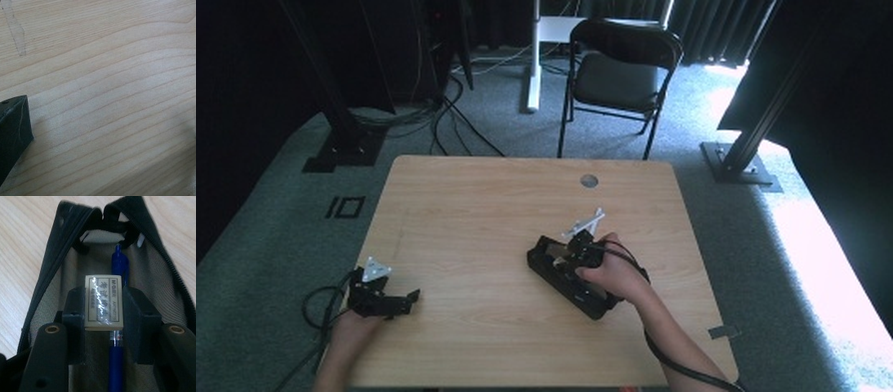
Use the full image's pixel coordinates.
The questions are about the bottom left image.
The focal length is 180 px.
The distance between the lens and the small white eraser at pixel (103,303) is 10.8 centimeters.
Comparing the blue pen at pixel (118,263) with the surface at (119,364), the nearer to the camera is the surface at (119,364).
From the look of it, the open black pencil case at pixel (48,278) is 9.7 centimeters from the camera.
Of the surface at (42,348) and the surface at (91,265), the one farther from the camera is the surface at (91,265).
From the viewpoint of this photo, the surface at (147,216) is 11.9 centimeters away.
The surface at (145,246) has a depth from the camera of 17.1 centimeters.
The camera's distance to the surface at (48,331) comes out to 7.0 centimeters.
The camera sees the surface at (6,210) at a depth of 19.9 centimeters.
